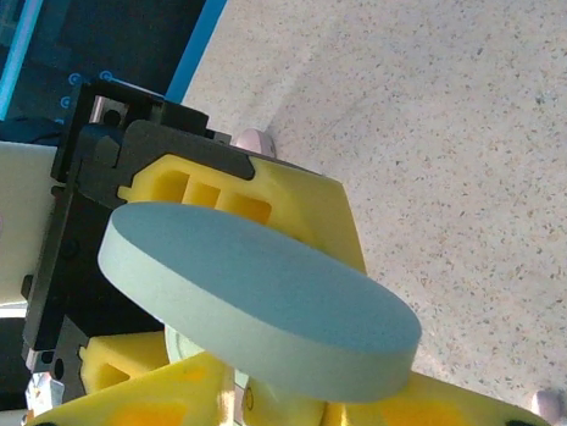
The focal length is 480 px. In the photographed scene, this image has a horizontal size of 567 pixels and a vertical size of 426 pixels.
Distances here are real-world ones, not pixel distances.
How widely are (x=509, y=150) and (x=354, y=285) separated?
0.30 meters

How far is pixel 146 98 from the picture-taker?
15.5cm

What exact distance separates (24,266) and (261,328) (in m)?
0.12

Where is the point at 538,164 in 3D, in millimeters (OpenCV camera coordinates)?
(170, -33, 319)

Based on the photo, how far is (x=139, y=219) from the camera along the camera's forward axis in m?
0.08

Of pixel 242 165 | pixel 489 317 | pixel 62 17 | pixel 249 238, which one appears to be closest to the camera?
pixel 249 238

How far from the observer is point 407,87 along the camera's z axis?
1.325ft

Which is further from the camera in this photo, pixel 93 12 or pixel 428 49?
pixel 93 12

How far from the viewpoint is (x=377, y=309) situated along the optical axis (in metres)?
0.08

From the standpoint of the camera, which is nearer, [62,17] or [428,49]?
[428,49]

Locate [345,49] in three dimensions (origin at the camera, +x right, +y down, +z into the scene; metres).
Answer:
(0.061, -0.160, 0.464)

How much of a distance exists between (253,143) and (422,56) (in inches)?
7.62

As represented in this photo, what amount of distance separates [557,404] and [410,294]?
118 millimetres

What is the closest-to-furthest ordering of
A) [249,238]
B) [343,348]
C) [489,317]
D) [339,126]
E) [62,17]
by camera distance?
1. [343,348]
2. [249,238]
3. [489,317]
4. [339,126]
5. [62,17]

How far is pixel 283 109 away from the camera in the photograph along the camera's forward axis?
0.52m

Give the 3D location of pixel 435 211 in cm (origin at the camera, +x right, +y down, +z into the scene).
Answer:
(11.7, -0.1, 36.8)

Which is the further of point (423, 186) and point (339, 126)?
point (339, 126)

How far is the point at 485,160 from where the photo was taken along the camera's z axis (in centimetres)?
34.5

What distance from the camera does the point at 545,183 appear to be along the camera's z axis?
31.4 centimetres

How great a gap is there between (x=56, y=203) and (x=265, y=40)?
469mm

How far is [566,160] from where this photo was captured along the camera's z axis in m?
0.31

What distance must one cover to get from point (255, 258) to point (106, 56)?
0.68 metres

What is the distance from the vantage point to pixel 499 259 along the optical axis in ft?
1.08
